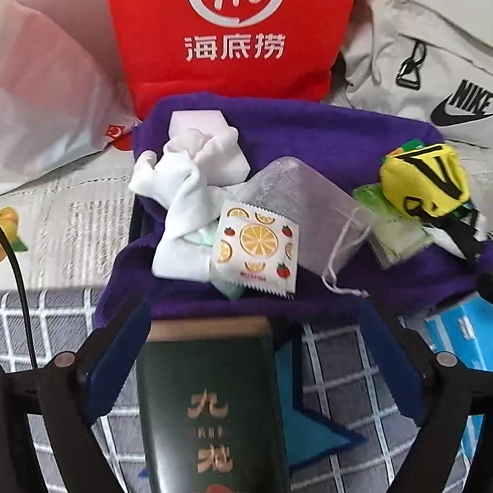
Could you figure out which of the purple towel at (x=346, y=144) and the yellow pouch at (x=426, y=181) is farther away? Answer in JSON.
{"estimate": "purple towel"}
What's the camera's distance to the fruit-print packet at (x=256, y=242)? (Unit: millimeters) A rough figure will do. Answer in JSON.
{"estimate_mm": 212}
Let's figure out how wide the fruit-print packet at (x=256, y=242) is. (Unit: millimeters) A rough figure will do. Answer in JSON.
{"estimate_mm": 64}
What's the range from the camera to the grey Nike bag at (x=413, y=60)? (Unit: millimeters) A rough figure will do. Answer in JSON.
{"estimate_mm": 274}
